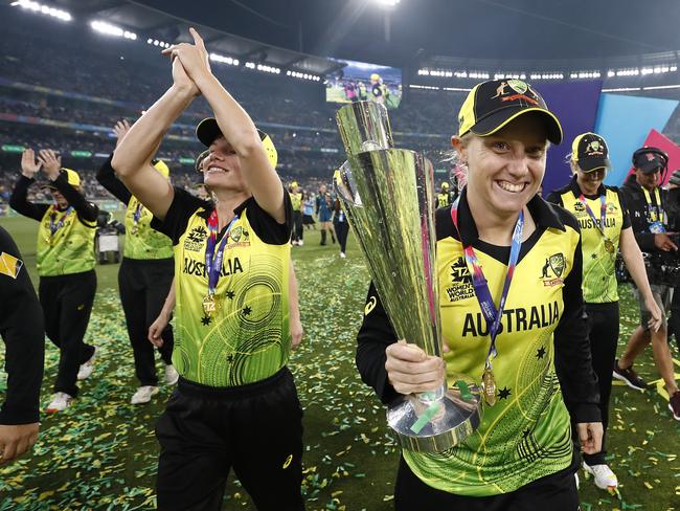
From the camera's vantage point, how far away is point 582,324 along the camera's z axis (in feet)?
5.76

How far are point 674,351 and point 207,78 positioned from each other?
634cm

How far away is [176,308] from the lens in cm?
220

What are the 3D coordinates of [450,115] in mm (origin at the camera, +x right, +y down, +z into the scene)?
(16500, -20880, 64438)

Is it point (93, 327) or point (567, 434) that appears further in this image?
point (93, 327)

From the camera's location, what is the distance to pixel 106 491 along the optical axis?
10.2 feet

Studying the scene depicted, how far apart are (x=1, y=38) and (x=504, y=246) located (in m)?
53.2

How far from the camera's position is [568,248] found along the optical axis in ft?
5.30

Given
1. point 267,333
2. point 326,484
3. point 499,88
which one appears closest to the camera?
point 499,88

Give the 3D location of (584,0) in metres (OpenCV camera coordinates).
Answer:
(24.53, -25.58, 43.28)

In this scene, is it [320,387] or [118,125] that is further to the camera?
[320,387]

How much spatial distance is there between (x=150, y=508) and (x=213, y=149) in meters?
2.42

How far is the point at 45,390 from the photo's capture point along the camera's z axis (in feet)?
16.4

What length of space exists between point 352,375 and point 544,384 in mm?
3662

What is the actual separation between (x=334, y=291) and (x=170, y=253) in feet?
17.0

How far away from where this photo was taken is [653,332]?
3998 mm

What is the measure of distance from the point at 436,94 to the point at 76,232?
68.2 m

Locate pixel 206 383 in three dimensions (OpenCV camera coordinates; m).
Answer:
(-0.62, 0.60, 2.02)

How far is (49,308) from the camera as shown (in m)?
4.65

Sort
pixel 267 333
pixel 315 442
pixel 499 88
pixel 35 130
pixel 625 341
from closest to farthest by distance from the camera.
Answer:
1. pixel 499 88
2. pixel 267 333
3. pixel 315 442
4. pixel 625 341
5. pixel 35 130

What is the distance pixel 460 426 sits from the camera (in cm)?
86

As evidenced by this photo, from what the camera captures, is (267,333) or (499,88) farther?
(267,333)

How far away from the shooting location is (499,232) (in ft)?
5.18
